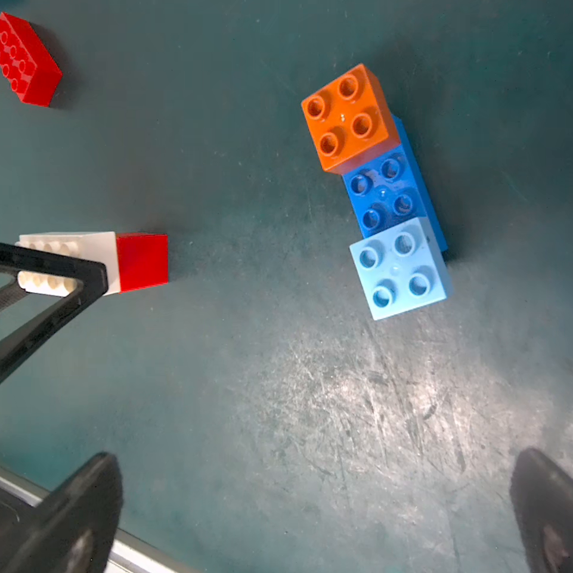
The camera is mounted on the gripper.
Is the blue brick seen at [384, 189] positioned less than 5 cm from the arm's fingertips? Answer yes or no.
no
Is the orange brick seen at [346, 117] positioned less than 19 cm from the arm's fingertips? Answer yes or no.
yes
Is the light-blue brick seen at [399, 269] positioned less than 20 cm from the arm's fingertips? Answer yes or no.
yes
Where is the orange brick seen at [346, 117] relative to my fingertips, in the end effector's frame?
right by 1.8 cm, up by 6.0 cm and forward by 11.5 cm
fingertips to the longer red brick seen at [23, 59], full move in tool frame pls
left by 21.9 cm, up by 7.4 cm and forward by 27.6 cm
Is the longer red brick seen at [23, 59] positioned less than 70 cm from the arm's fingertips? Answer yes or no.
yes
